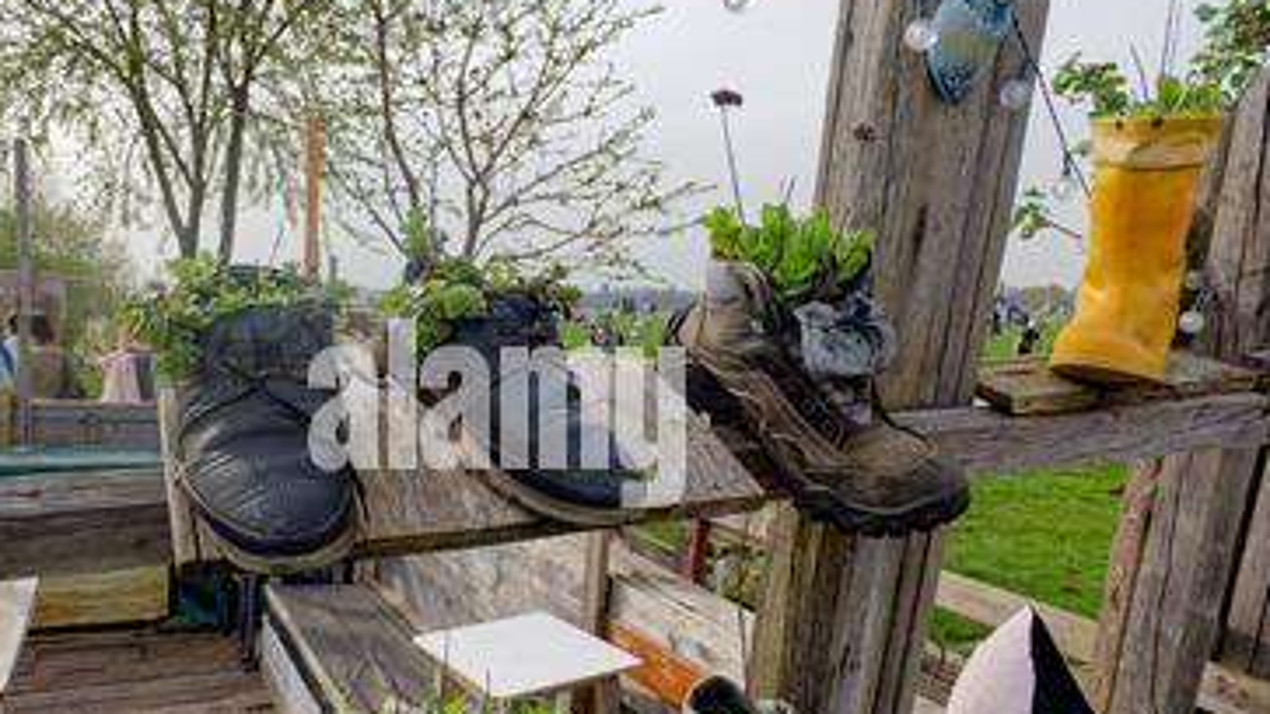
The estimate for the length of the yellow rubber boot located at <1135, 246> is 25.4 cm.
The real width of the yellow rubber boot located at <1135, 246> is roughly 9.2 cm.
